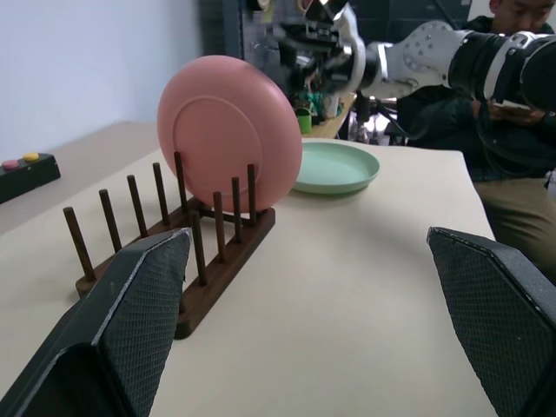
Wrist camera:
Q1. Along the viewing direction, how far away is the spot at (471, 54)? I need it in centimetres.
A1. 34.2

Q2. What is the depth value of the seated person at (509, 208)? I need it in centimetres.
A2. 88.9

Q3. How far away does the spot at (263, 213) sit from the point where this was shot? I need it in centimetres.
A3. 40.3

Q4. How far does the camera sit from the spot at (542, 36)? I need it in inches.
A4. 12.0

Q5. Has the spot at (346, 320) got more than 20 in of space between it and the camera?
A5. no

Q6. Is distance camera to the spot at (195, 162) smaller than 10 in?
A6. no

